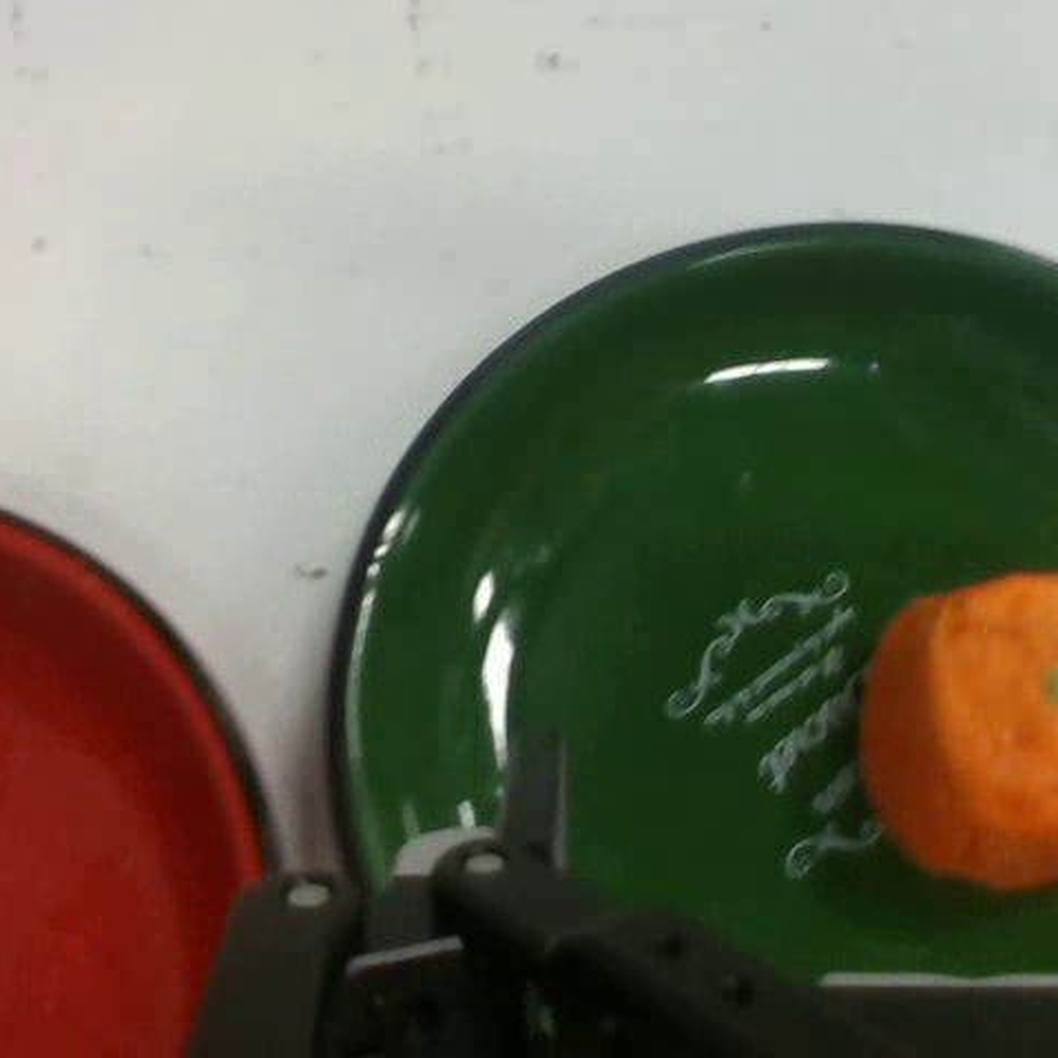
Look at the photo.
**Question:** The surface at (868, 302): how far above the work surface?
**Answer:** Approximately 1.7 cm

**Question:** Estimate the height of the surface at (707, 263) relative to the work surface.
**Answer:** Approximately 3.2 cm

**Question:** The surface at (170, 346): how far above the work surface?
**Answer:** Approximately 0.0 cm

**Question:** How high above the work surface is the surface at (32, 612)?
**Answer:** Approximately 2.3 cm

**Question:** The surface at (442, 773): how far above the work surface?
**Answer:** Approximately 2.0 cm

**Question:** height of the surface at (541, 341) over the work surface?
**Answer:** Approximately 3.5 cm

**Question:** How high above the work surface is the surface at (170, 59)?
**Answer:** Approximately 0.0 cm

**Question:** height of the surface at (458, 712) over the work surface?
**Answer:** Approximately 1.6 cm

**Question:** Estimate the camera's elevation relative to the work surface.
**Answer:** Approximately 30.3 cm

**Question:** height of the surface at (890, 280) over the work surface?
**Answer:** Approximately 2.3 cm

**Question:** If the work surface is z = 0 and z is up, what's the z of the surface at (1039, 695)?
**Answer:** Approximately 4.7 cm

